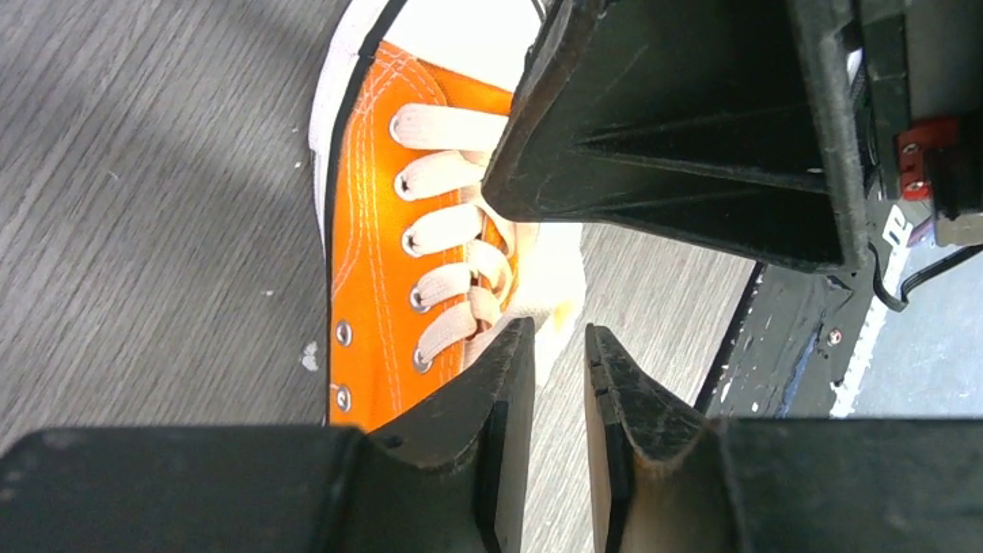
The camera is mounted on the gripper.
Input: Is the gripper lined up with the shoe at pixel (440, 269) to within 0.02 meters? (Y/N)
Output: N.
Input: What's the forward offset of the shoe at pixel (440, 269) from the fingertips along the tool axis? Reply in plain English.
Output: For the fingertips to be even with the shoe at pixel (440, 269), the arm must advance 0.024 meters.
